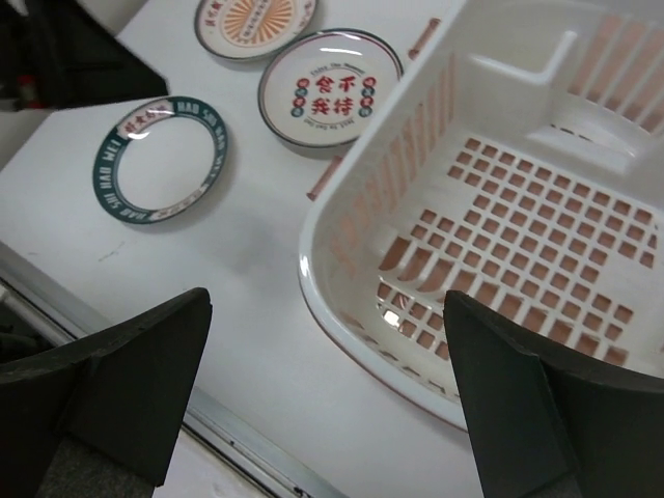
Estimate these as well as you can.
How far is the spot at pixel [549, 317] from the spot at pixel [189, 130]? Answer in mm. 515 mm
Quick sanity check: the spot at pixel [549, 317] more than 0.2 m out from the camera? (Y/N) Y
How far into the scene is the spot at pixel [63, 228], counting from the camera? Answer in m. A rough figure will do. 0.56 m
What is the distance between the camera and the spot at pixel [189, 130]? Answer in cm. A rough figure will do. 58 cm
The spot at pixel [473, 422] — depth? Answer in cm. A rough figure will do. 11 cm
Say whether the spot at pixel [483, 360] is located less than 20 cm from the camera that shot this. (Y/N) Y
